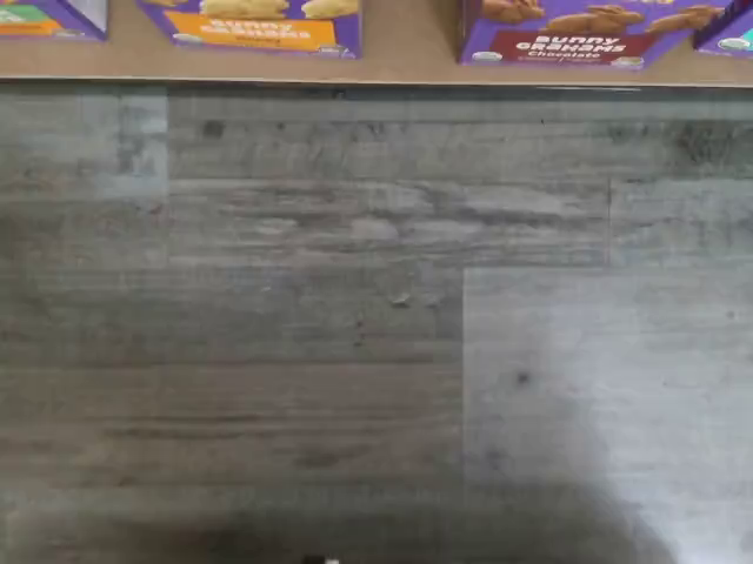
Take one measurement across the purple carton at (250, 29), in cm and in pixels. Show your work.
Physical size ≈ 13.6 cm
Endpoints: (161, 29), (360, 29)
Size in the image = 360 - 161 = 199 px
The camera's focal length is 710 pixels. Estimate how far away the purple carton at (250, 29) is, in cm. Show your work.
Depth = focal length * physical size / size in the image = 710 * 13.6 / 199 = 48.5 cm
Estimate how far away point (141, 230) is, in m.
0.597
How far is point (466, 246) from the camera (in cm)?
60.5
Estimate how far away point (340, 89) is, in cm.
59.8
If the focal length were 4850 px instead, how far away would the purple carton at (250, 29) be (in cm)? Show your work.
Depth = focal length * physical size / size in the image = 4850 * 13.6 / 199 = 331.5 cm
